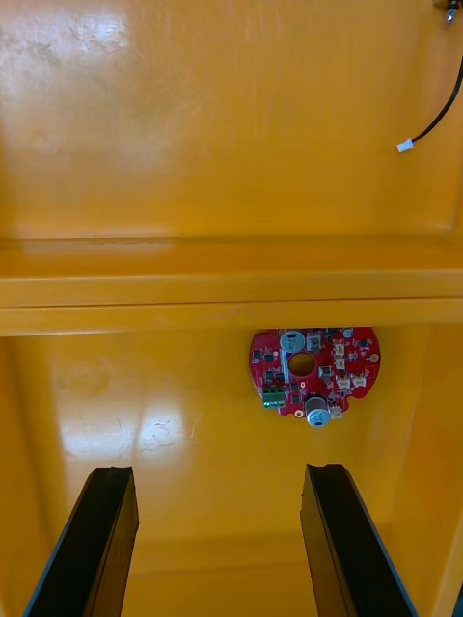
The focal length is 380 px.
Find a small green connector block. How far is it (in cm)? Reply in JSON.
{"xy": [269, 397], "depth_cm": 26.8}
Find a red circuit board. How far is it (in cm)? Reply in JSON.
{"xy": [338, 367], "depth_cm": 26.2}
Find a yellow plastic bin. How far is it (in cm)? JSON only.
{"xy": [149, 200], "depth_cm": 22.9}
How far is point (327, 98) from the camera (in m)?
0.22
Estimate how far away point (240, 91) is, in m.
0.21
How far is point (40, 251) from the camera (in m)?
0.22
